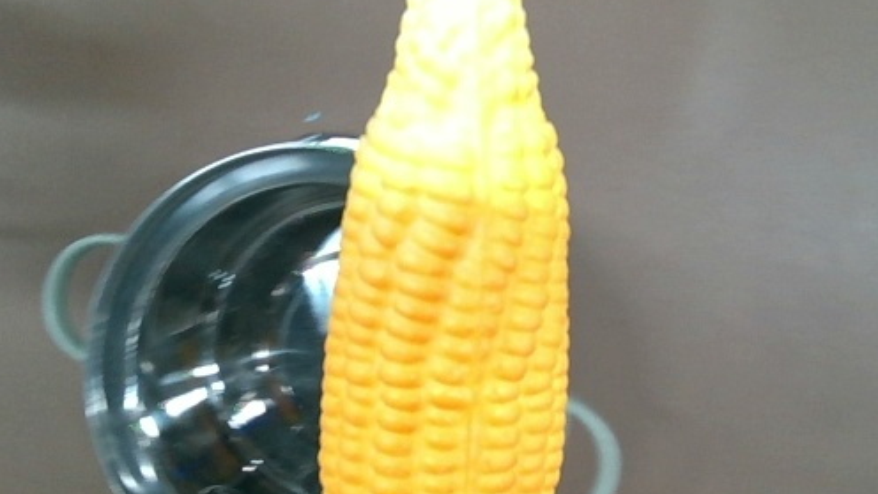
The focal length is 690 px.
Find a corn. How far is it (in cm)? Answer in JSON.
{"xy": [448, 331], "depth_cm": 11.3}
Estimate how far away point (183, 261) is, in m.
0.36
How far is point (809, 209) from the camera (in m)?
0.43
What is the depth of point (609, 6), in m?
0.43
